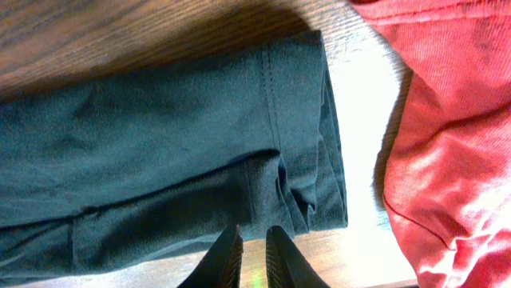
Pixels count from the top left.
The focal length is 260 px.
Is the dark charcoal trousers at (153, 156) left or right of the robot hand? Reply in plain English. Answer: Hmm, left.
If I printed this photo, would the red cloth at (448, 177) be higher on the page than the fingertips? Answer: Yes.
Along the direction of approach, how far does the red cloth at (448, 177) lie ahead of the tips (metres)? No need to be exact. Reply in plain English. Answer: Approximately 0.05 m.
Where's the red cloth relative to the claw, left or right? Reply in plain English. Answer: Easy: right.
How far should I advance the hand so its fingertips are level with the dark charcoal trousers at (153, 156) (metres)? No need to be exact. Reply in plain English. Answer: 0.06 m in the pointing direction.
